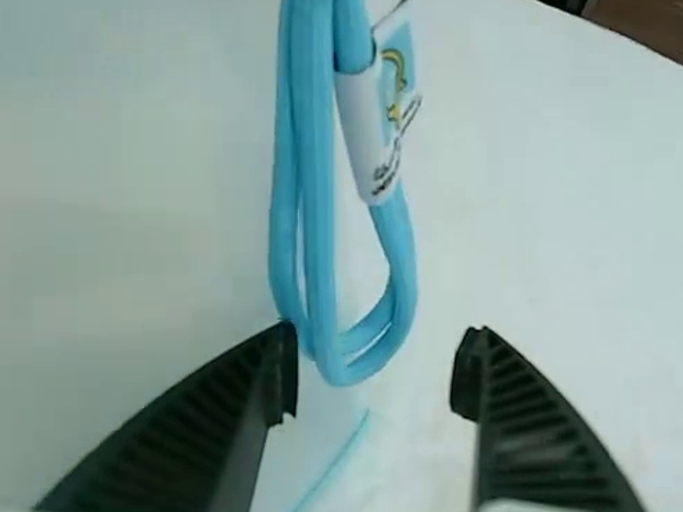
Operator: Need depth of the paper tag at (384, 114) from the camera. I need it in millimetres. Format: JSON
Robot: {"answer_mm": 132}
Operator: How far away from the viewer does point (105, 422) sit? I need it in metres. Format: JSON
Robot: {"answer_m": 0.219}
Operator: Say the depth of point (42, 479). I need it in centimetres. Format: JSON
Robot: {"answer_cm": 20.6}
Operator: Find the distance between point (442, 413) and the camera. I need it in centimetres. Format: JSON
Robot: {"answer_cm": 23.1}
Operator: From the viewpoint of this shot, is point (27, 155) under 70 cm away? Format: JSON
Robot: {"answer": true}
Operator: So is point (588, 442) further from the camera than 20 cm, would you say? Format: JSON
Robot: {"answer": false}
